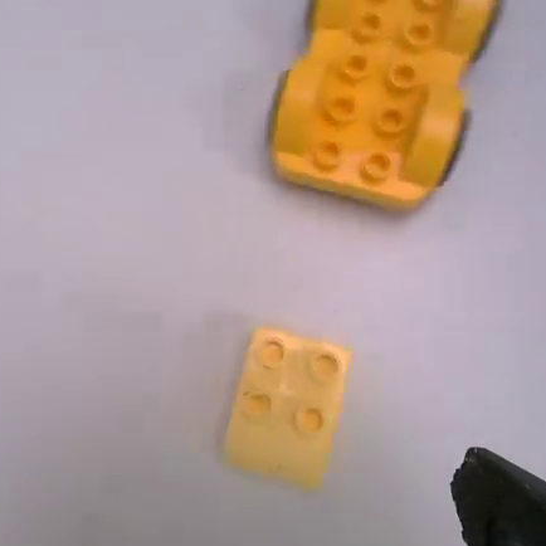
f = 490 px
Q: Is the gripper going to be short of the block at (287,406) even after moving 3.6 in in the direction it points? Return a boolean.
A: false
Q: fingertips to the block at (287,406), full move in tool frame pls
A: right by 0.022 m / down by 0.024 m / forward by 0.050 m
